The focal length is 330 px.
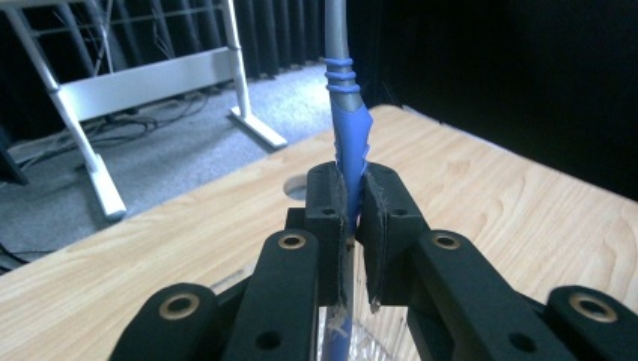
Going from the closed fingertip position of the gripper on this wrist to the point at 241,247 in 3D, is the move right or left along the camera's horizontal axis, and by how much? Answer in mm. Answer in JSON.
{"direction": "left", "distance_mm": 85}

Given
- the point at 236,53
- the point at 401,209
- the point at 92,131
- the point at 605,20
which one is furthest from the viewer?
the point at 92,131

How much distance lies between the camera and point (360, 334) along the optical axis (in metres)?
0.242

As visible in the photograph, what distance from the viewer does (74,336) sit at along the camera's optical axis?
248 millimetres

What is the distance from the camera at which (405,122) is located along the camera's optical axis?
20.02 inches

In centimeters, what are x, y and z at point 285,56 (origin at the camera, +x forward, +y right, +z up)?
(240.3, -25.0, 91.8)

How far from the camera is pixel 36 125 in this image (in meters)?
1.596

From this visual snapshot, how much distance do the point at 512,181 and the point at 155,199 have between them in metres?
1.268

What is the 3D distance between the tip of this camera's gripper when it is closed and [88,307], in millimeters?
273

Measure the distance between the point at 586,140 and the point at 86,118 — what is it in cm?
178.8

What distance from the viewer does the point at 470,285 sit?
2.32 inches

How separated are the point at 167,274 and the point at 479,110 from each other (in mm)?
1050

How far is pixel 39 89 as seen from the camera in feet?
5.043

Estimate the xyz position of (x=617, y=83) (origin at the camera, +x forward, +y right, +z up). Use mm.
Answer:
(789, 726, 237)

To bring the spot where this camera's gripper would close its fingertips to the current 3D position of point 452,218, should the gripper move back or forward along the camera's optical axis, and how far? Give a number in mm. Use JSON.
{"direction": "forward", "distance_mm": 228}

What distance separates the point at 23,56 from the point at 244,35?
115.7 cm

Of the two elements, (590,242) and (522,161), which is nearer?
(590,242)

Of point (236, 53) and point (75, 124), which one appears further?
point (236, 53)

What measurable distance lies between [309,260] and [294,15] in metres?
2.537

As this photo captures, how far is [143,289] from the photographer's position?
27.9 cm

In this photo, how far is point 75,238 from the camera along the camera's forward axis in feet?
3.817

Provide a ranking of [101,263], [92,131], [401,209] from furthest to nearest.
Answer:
1. [92,131]
2. [101,263]
3. [401,209]

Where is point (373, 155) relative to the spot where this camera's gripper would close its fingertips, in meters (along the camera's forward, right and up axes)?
(0.325, 0.063, 0.036)

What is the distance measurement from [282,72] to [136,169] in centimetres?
134.2

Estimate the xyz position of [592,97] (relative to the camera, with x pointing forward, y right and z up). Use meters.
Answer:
(0.831, 0.701, 0.215)

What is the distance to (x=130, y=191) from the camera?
1.337m

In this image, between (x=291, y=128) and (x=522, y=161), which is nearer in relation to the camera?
(x=522, y=161)
